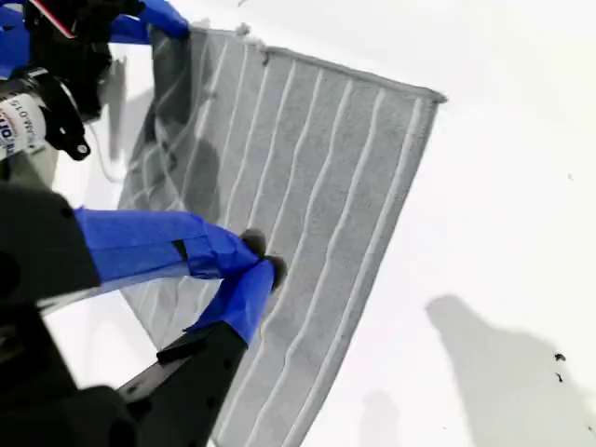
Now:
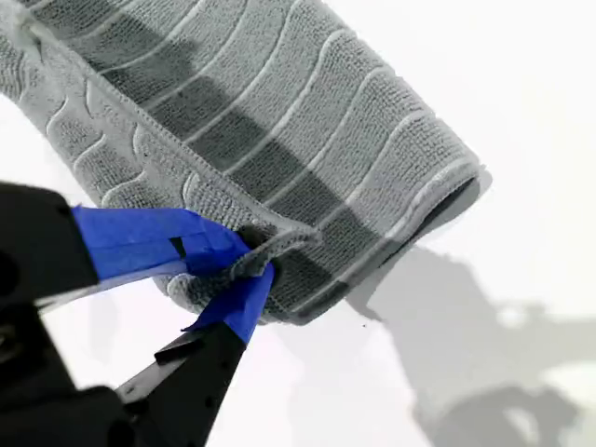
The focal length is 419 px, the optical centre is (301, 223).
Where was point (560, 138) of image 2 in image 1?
[384, 407]
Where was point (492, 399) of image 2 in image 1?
out of view
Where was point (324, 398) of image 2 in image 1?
out of view
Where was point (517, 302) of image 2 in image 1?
out of view
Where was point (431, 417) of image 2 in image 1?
out of view
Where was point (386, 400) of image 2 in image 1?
out of view
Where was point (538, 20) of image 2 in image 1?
[368, 329]
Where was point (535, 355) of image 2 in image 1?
out of view
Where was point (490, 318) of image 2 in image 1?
out of view
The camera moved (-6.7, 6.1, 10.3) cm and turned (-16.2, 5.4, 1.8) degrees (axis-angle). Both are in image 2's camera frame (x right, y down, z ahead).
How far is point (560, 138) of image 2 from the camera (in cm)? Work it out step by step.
Same point in image 1: (384, 407)
Lens distortion: small
With the camera's turn undone = (384, 407) rotated by (16.2, -5.4, -1.8) degrees = (342, 275)
Parallax in x = 342 - 560 = -218 px
Pixels from centre = 342 - 301 = 41 px
Depth = (focal length · move right - pixels from centre · move ahead) / parallax = (419 · (-6.7) - 41 · 10.3) / (-218) = (-2807.3 - 422.3) / (-218) = -3229.6 / (-218) = 14.8 cm
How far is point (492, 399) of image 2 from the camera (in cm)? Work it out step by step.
Same point in image 1: out of view, so can't triangulate
Estimated depth ≈ 18.2 cm
